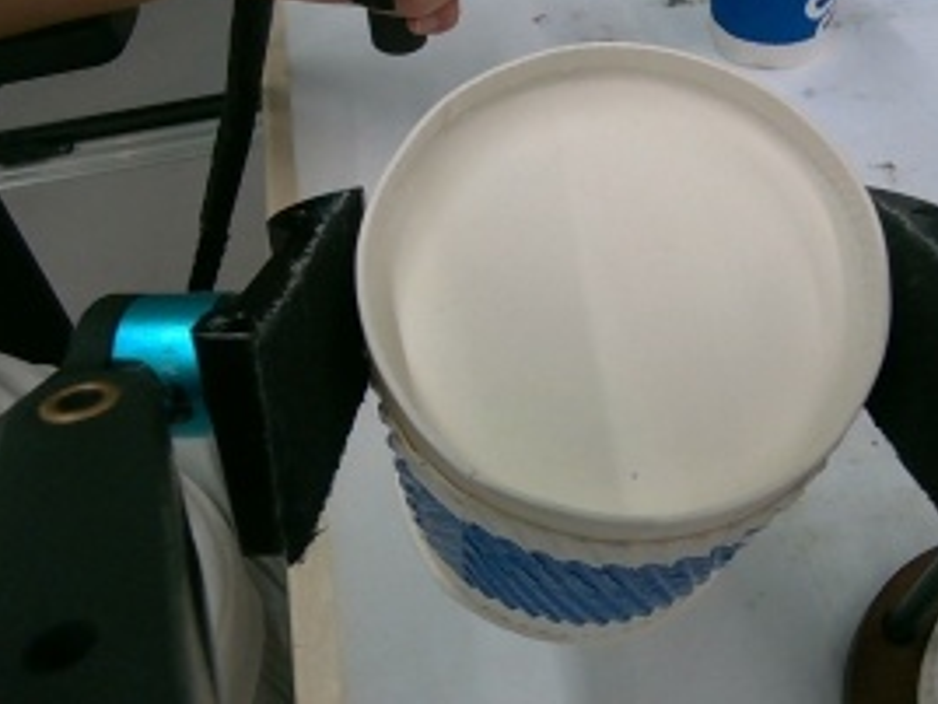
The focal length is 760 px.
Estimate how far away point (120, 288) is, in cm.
117.5
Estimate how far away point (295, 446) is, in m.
0.08
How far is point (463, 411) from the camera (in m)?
0.09
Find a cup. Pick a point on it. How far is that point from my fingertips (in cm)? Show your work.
Where the fingertips would meet: pixel (602, 326), depth ≈ 11.2 cm
Cup: pixel (621, 260), depth ≈ 9.1 cm
Forward = object depth − fingertip depth = 9.1 − 11.2 = -2.1 cm
Right of the fingertips ≈ 0.1 cm
Down from the fingertips ≈ -0.9 cm
Total distance = √(forward² + right² + down²) = √((-2.1)² + 0.1² + (-0.9)²) = 2.3 cm
